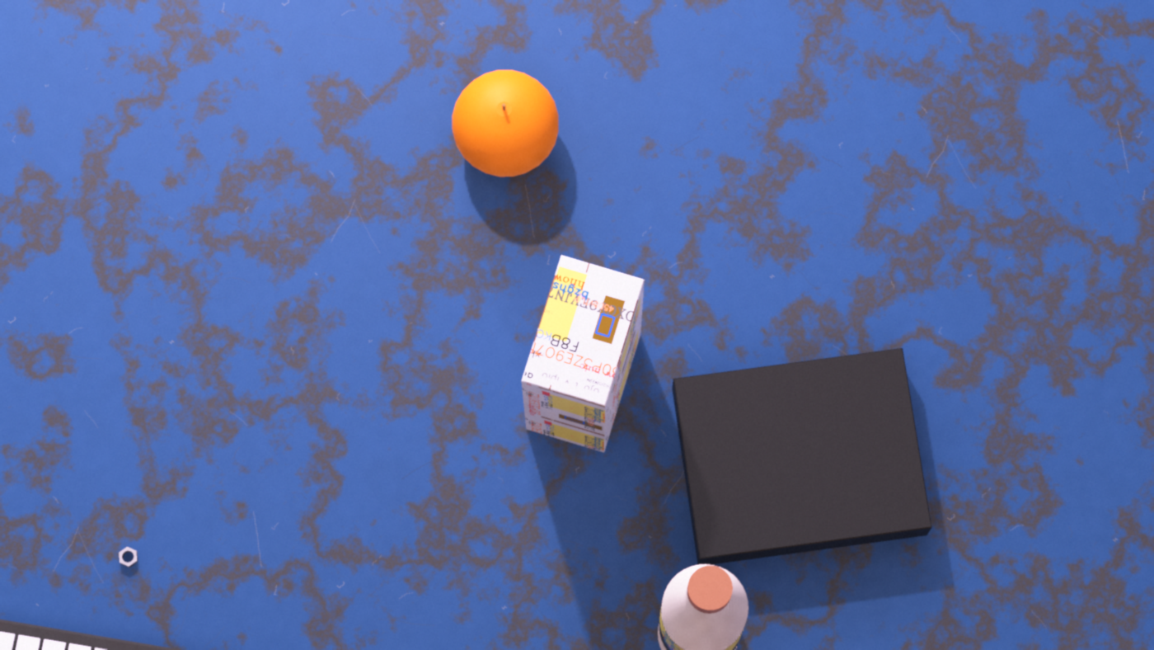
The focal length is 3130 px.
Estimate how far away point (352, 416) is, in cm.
234.7
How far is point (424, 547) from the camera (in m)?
2.324
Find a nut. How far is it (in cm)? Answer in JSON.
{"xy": [124, 553], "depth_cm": 231.9}
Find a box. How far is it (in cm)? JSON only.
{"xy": [800, 457], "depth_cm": 230.1}
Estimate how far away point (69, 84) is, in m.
2.407
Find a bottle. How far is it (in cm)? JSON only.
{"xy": [702, 610], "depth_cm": 208.9}
